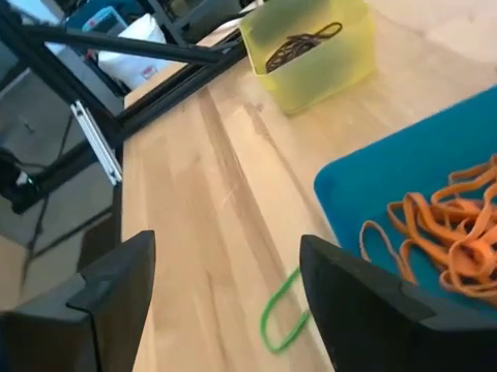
The correct sideways move for the gripper to avoid the yellow basket located at [337, 63] is to the left.
The vertical direction in the picture that takes the blue plastic basket located at [479, 129] to the yellow basket located at [337, 63] is up.
The gripper is, relative to the blue plastic basket located at [479, 129] in this image, on the left.
toward the yellow basket located at [337, 63], the camera-relative depth direction for the blue plastic basket located at [479, 129]: farther
